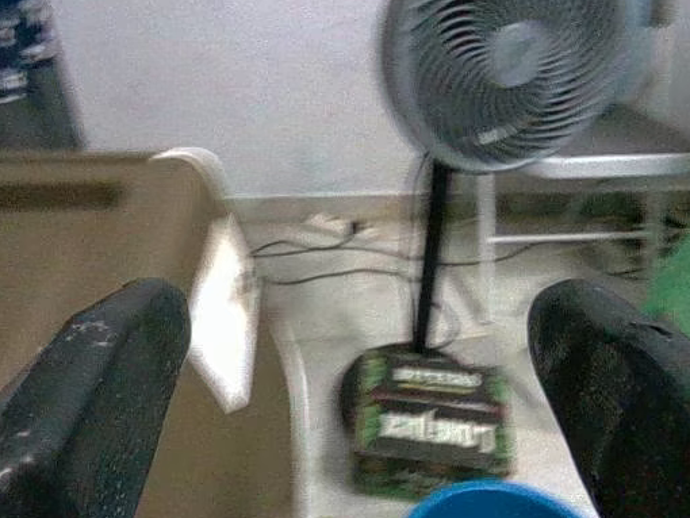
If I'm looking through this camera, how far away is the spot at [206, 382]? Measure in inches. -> 9.0
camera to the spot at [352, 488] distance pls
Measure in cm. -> 90.5
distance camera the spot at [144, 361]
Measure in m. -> 0.077
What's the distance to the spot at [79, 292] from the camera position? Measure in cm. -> 22.0
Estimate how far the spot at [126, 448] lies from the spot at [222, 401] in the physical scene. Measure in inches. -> 7.0
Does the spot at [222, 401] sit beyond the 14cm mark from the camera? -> Yes
